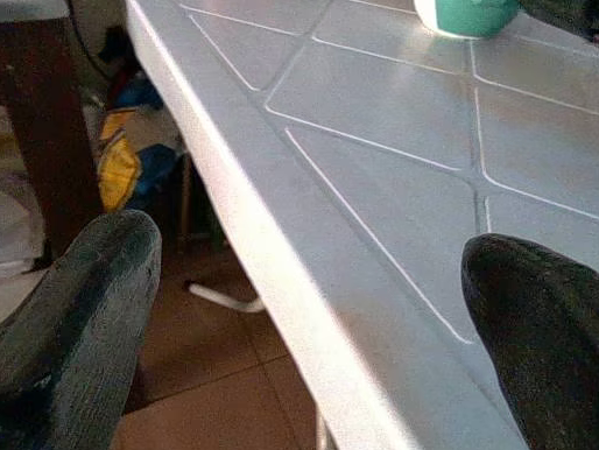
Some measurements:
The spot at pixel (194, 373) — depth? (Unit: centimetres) The spot at pixel (194, 373) sits about 90 centimetres away.
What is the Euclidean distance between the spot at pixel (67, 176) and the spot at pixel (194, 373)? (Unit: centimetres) About 55 centimetres.
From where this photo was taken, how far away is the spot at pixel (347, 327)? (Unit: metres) 0.14 metres, roughly.
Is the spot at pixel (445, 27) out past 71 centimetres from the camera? No.
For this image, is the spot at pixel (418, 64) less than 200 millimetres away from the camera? No.
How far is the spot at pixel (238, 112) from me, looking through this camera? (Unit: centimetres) Roughly 23 centimetres.
